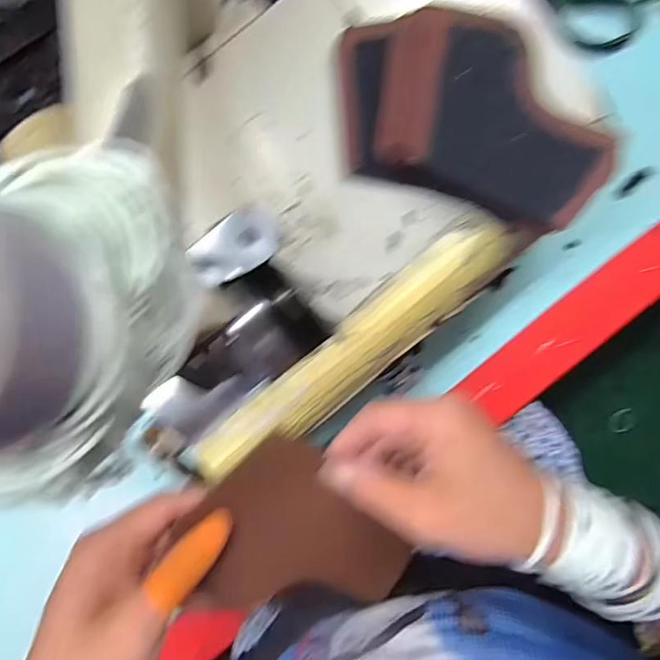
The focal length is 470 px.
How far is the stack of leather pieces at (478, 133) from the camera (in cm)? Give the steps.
Endpoints: (339, 68), (616, 158)
Actual size ≈ 17.2 cm
Apparent size = √((616 − 339)² + (158 − 68)²) = 291 px
Depth = focal length × actual size ÷ apparent size = 470 × 17.2 ÷ 291 = 27.8 cm
